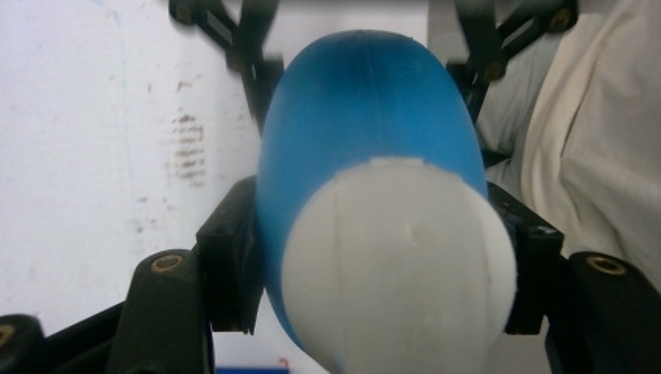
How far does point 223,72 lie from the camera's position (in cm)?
33.6

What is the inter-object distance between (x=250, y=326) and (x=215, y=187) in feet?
0.94

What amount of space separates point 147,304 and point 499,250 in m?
0.07

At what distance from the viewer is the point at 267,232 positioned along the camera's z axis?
79 mm

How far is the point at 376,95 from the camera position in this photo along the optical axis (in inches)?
3.01

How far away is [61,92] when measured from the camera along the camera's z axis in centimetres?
33.8

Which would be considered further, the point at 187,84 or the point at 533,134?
the point at 533,134

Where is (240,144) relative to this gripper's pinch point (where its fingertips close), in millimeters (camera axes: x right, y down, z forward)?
(-101, -51, 229)

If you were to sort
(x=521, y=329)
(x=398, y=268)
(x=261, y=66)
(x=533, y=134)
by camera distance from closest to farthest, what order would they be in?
(x=398, y=268) < (x=521, y=329) < (x=261, y=66) < (x=533, y=134)

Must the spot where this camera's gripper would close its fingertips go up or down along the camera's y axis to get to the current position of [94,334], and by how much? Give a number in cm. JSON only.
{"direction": "down", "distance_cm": 2.2}

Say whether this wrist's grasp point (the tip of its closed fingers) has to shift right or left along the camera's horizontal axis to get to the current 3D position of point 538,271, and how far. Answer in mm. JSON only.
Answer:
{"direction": "right", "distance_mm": 37}

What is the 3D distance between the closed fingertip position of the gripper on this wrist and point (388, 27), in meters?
0.28

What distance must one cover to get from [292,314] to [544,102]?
1.596 feet

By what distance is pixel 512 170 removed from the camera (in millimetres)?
496

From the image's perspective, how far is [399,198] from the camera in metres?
0.06

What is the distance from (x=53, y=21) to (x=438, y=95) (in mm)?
417

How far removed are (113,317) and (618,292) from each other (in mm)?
98

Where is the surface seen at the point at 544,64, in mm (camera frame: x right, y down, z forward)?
(277, -159, 435)

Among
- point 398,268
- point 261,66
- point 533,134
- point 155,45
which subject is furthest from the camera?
point 533,134

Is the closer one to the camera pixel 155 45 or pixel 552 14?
pixel 552 14

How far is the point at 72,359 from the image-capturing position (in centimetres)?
6.3

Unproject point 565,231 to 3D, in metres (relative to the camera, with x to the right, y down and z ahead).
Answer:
(0.298, 0.056, 0.427)

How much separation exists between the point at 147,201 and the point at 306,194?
1.095ft

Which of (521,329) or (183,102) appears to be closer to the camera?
(521,329)

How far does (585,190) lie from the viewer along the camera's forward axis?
0.40m

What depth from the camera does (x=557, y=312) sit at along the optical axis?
0.240 feet

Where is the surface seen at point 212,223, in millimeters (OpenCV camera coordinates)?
(-27, 8, 77)
